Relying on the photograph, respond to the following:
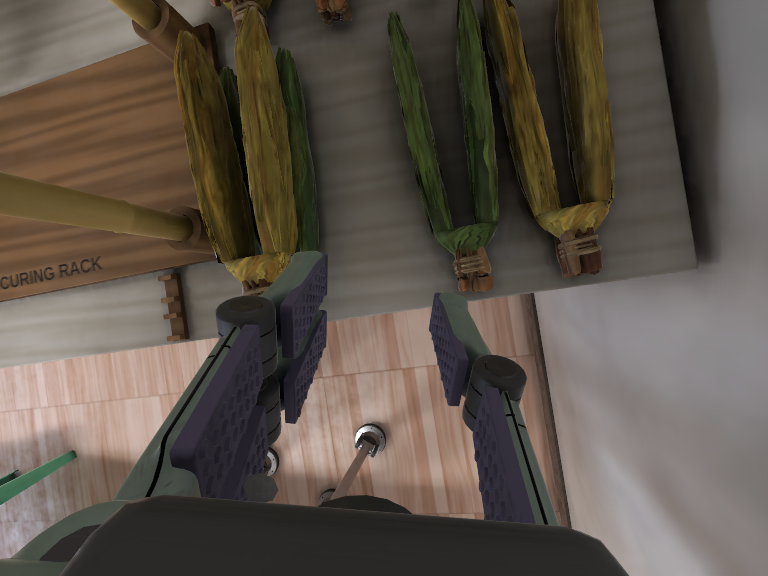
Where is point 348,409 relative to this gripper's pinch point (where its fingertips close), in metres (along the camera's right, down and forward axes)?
(-0.111, 0.373, 0.970)

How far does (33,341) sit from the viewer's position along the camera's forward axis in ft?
1.315

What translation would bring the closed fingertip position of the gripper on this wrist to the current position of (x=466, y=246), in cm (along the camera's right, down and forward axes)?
(6.6, -4.7, 13.3)

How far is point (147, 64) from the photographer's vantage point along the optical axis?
35.0 centimetres

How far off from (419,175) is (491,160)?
53mm

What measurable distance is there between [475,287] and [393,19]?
221 millimetres

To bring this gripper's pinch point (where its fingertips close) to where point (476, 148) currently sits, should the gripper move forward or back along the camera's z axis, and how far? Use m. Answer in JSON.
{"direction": "forward", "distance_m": 0.121}

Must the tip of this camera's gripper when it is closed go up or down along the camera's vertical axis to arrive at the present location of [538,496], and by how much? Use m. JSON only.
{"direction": "down", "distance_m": 0.024}

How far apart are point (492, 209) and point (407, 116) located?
0.313 feet

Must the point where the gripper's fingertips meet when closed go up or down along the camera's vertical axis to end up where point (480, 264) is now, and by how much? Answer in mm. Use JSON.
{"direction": "up", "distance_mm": 33}

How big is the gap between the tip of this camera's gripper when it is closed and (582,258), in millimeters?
191

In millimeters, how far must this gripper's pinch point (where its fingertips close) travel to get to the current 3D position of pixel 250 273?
154

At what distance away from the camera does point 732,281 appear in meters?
0.250

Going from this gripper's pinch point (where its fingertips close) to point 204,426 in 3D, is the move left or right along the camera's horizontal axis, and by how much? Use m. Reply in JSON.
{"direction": "left", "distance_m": 0.027}

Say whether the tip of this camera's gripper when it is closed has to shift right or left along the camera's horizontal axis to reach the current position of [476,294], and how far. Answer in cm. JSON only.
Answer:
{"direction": "right", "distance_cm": 8.2}

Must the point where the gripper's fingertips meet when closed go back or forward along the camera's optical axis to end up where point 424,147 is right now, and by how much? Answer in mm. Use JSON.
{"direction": "forward", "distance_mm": 127}

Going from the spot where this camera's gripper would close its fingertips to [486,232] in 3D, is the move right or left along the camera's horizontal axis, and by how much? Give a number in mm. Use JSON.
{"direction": "right", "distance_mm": 80}

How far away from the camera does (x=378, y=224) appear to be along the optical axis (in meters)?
0.314

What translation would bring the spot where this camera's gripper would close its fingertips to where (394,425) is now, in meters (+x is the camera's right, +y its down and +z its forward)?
(0.035, 0.413, 0.940)

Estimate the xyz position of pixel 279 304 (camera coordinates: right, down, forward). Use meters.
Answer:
(-0.031, 0.005, 0.102)
